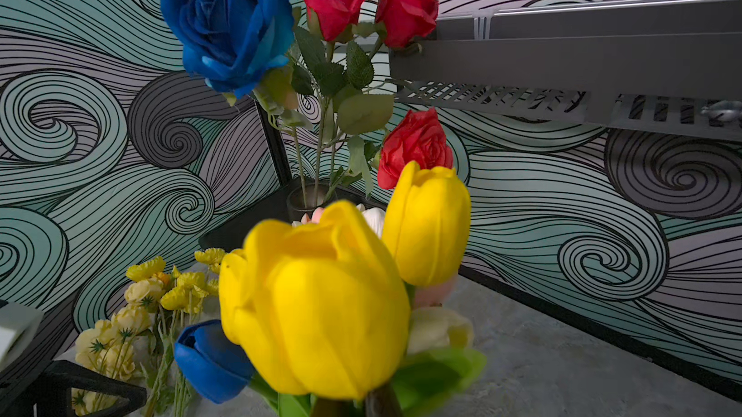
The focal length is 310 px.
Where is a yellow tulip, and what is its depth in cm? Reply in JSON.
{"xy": [428, 218], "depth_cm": 10.7}
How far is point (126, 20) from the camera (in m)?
0.521
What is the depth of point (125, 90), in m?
0.545
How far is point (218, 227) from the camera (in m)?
0.673
